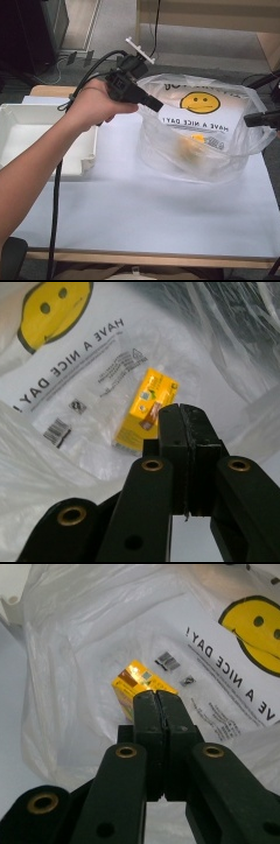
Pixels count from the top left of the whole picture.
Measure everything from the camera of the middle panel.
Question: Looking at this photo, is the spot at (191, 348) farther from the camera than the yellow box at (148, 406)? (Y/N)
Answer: Y

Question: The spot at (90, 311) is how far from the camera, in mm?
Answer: Close to 356mm.

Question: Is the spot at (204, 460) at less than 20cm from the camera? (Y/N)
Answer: Y

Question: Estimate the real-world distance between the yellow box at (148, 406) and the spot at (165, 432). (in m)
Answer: About 0.171m apart.

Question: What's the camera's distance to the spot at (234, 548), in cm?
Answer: That's 6.6cm.

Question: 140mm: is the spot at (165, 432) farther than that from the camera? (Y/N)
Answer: N

